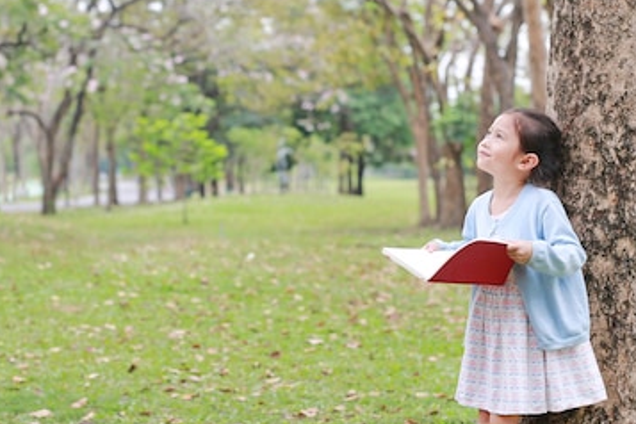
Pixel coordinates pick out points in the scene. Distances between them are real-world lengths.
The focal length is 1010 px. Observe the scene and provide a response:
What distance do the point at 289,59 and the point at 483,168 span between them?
27063 millimetres

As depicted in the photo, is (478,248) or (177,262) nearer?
(478,248)

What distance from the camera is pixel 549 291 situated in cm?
368

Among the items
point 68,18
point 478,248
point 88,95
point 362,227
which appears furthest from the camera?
point 88,95

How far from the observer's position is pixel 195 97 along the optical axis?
2465 centimetres

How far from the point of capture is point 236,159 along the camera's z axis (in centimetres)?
4834

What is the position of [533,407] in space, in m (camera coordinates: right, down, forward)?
(0.78, 0.70, 3.72)

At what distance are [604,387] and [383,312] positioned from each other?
6953 millimetres

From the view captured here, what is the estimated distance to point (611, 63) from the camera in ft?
12.3

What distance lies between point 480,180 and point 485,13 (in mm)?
4866

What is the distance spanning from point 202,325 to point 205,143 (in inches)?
563

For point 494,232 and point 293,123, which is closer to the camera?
point 494,232

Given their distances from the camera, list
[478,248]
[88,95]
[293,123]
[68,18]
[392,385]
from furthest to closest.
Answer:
[293,123]
[88,95]
[68,18]
[392,385]
[478,248]

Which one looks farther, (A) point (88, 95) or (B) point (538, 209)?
(A) point (88, 95)

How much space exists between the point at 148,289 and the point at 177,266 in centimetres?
212

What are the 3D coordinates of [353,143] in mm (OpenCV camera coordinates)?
(1380, -2678, 39678)

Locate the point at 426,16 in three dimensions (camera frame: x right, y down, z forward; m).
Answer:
(2.21, -3.99, 20.84)

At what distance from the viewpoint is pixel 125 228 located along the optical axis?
23452 millimetres

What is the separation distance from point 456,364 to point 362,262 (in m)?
7.16

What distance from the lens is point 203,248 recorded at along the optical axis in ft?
55.7

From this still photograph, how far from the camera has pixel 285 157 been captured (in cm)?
4775

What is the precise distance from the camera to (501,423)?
12.6 ft

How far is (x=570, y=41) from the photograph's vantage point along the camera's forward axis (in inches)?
151
